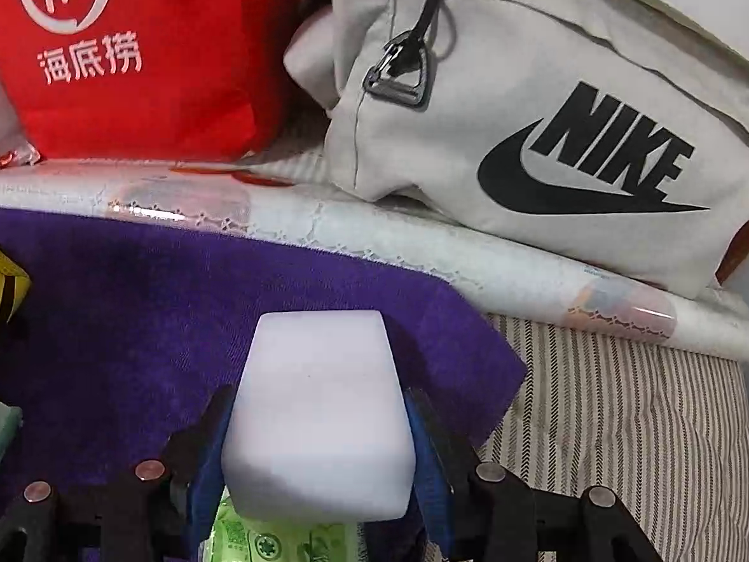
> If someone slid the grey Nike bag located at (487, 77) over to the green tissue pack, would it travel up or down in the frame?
down
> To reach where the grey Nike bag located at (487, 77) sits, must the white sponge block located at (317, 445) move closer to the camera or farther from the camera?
farther
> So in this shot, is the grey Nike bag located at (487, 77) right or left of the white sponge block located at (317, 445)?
right
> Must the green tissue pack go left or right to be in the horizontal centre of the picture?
right
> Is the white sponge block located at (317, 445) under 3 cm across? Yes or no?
no
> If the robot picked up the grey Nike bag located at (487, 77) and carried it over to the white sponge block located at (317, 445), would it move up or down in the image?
down
